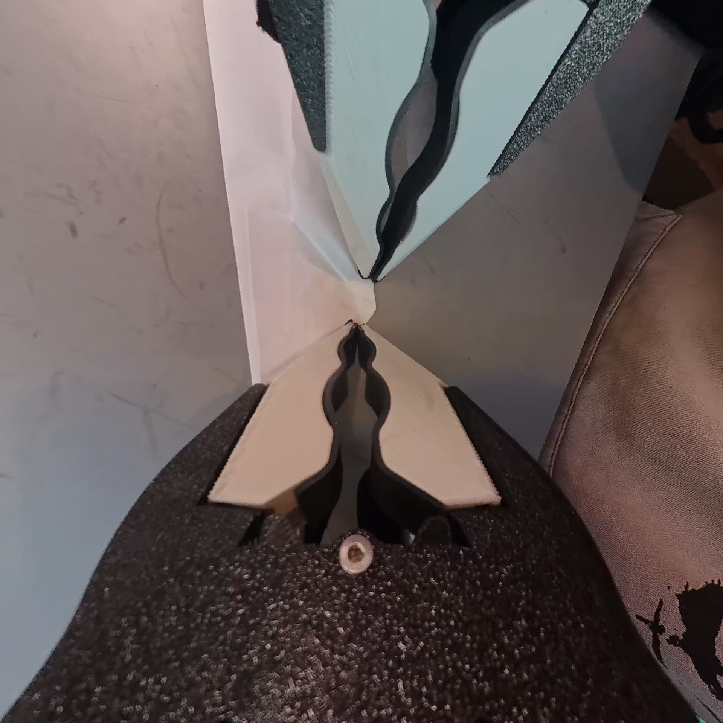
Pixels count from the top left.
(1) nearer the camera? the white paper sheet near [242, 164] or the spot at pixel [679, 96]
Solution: It looks like the white paper sheet near [242, 164] is nearer.
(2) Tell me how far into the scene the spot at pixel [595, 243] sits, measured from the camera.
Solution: The spot at pixel [595, 243] sits about 214 mm away.
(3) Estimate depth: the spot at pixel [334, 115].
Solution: Depth: 85 mm.
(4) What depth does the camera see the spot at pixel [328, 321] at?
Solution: Close to 150 mm.
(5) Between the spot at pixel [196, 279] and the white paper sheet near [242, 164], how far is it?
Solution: Somewhere around 56 mm.
